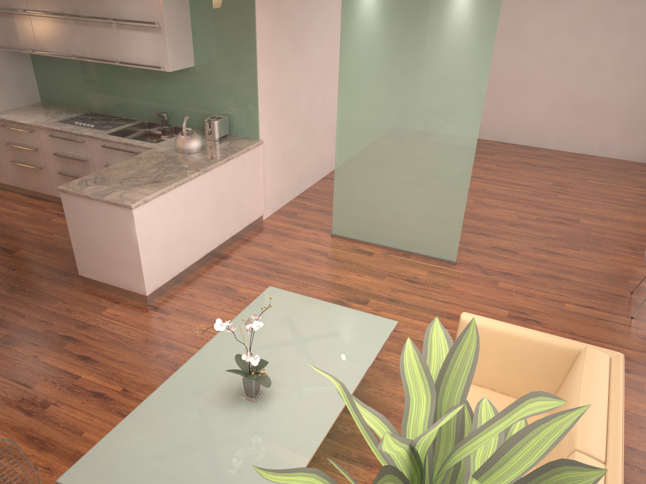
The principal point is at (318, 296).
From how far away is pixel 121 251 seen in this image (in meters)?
4.45

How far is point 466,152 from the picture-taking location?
15.8ft

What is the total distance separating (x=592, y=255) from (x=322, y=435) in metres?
4.16

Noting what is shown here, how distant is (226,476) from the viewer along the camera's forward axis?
2457 mm

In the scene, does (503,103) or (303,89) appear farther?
(503,103)

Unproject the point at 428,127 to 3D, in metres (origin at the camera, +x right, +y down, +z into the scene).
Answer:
(0.96, -1.47, 4.87)

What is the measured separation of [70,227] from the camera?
458 centimetres

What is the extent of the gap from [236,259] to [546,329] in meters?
2.82

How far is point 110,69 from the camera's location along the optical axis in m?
6.01

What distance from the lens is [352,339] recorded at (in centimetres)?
334

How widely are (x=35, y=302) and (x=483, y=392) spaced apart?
362 centimetres

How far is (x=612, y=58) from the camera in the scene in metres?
7.79

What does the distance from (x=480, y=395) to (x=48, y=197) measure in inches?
213

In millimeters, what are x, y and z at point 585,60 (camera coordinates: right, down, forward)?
(3806, -3357, 7938)

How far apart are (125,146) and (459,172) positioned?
3.23 metres

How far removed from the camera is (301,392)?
294cm

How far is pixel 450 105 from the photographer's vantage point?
4699 mm

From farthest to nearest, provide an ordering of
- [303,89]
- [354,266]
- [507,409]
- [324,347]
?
[303,89] → [354,266] → [324,347] → [507,409]

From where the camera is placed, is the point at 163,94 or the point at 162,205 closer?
the point at 162,205

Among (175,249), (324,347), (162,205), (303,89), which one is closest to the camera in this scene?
(324,347)

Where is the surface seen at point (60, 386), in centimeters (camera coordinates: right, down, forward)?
(-174, 61, 375)

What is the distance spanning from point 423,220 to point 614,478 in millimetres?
3418
